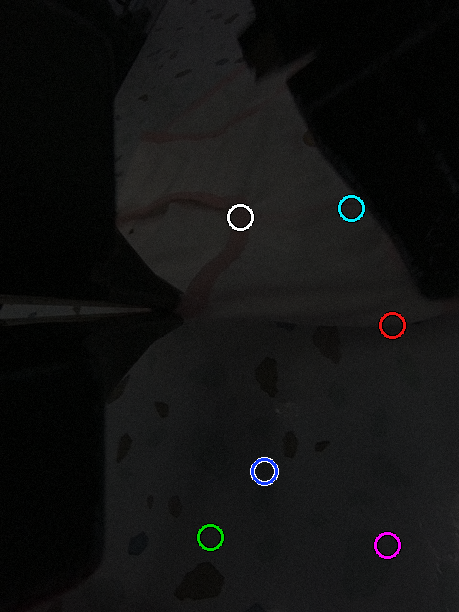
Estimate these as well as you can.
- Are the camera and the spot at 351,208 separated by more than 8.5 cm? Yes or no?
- yes
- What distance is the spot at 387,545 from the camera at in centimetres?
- About 12 cm.
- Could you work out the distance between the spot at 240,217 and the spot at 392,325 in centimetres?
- The distance is about 11 cm.
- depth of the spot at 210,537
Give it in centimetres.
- It's 14 cm away.
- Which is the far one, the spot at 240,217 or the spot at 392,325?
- That would be the spot at 240,217.
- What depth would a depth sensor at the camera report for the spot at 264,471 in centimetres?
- 15 cm from the camera.
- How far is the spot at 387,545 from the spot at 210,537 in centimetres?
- It's about 6 cm.
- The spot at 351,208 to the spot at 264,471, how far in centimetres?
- Looks like 14 cm.
